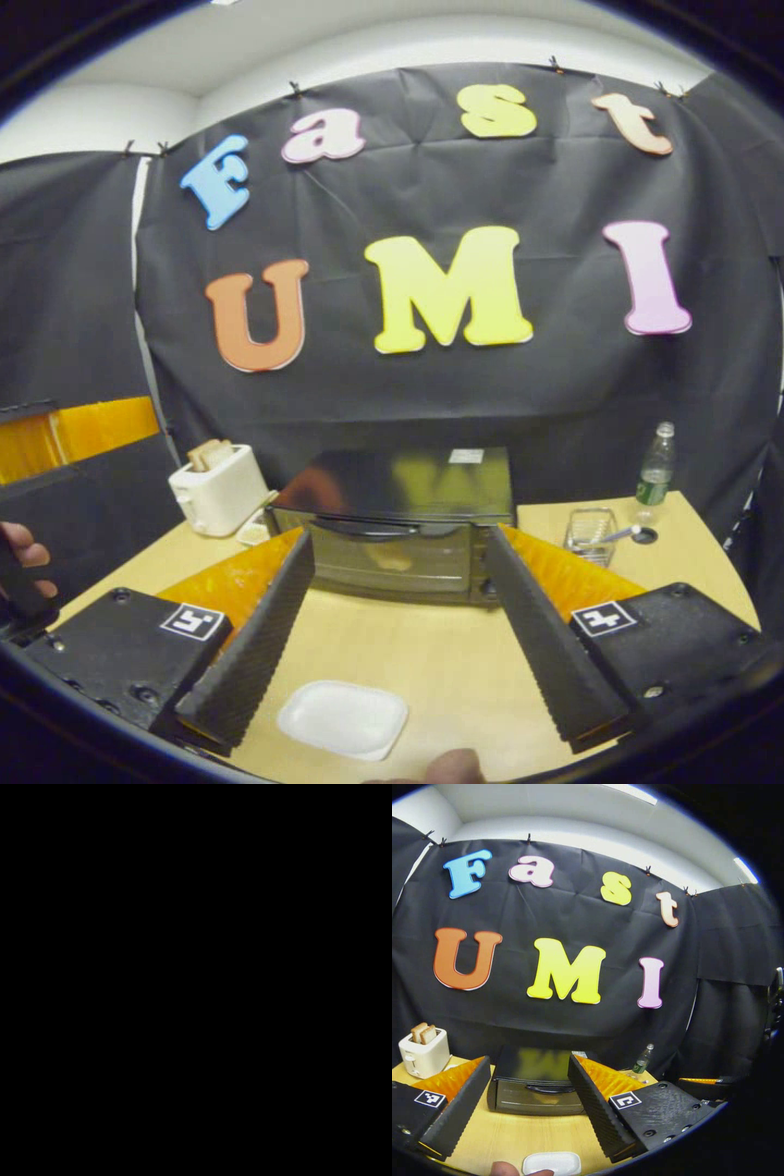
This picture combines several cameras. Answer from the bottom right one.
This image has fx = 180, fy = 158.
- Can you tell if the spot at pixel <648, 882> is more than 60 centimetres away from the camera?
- Yes
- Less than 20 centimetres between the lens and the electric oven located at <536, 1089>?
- No
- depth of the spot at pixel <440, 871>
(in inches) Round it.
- 18 inches
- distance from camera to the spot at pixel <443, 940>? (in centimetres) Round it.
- 54 centimetres
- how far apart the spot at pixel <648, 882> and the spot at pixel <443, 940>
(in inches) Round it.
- 47 inches
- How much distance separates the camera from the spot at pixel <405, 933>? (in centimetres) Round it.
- 42 centimetres
